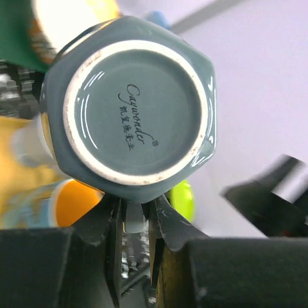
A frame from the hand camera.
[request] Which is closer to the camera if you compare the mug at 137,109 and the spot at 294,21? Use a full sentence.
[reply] Comparing how far the mug at 137,109 and the spot at 294,21 are from the camera, the nearer is the mug at 137,109.
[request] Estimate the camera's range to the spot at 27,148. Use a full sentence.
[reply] The spot at 27,148 has a depth from the camera of 345mm.
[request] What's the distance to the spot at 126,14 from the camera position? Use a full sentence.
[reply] The distance between the lens and the spot at 126,14 is 791mm.
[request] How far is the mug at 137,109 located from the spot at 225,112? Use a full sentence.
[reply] The straight-line distance between the mug at 137,109 and the spot at 225,112 is 807mm.
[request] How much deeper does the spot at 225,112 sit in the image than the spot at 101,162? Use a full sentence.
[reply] In this image, the spot at 225,112 is behind the spot at 101,162 by roughly 761mm.
